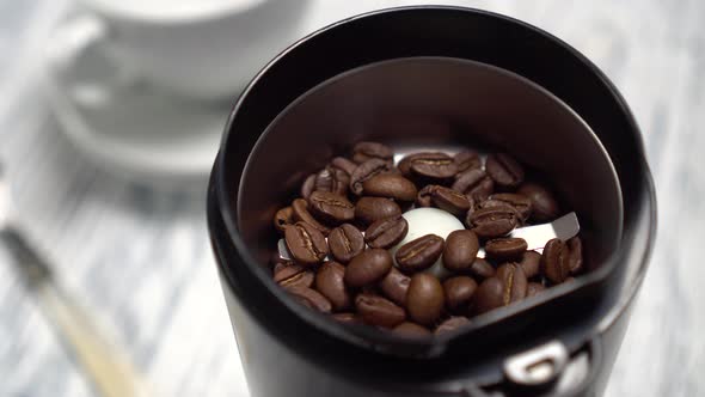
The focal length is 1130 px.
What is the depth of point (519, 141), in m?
0.242
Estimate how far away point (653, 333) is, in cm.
31.1
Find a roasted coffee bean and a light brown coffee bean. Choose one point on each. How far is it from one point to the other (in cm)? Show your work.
Roasted coffee bean: pixel (390, 187), depth ≈ 23.2 cm
Light brown coffee bean: pixel (424, 299), depth ≈ 21.1 cm
Gap in the image plane ≈ 2.2 cm
Depth gap = 23.2 − 21.1 = 2.1 cm
Distance = √(gap in the image plane² + depth gap²) = √(2.2² + 2.1²) = 3.0 cm
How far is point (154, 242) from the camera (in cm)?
33.9
